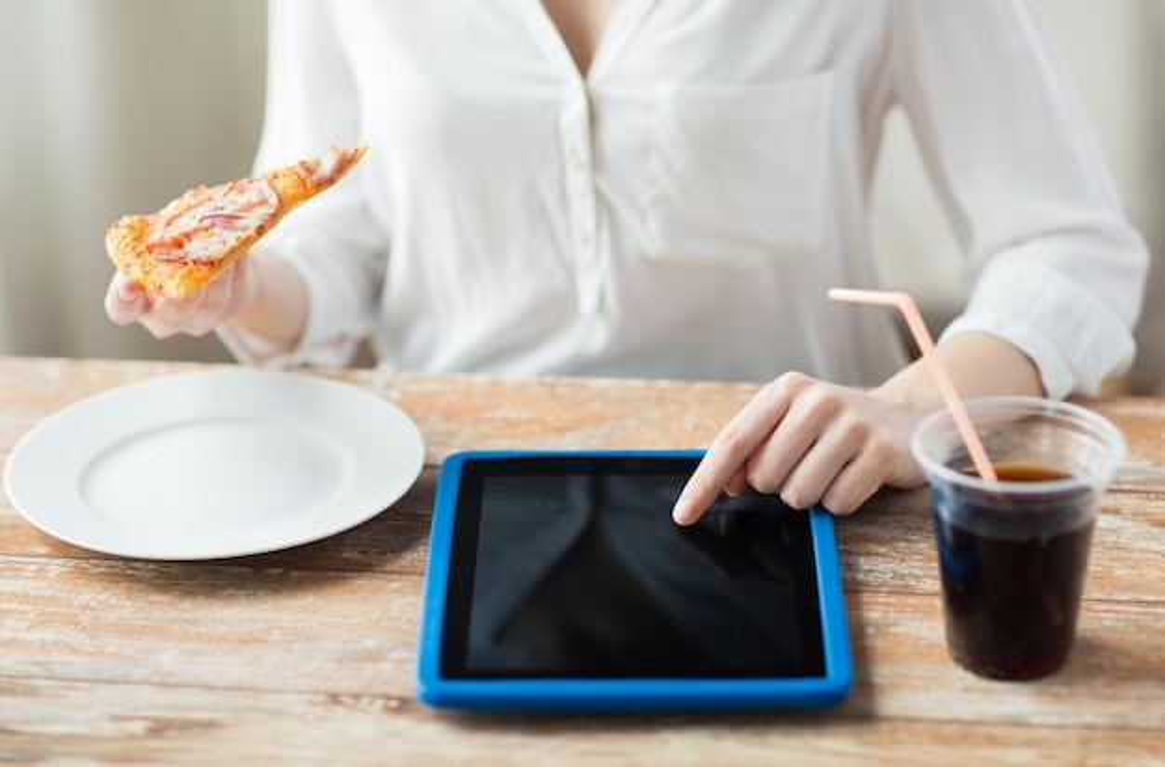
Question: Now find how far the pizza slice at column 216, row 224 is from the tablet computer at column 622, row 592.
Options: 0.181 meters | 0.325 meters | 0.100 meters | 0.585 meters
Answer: 0.325 meters

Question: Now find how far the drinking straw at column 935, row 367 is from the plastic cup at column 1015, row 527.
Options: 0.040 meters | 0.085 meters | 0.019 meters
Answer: 0.085 meters

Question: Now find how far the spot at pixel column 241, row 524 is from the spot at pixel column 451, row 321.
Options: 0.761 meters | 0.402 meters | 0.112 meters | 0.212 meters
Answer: 0.402 meters

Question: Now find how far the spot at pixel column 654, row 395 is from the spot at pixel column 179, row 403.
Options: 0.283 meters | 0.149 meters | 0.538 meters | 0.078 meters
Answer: 0.283 meters

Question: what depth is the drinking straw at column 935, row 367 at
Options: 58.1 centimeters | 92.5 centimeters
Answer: 92.5 centimeters

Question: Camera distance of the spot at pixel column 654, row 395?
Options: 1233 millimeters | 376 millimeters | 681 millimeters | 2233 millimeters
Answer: 1233 millimeters

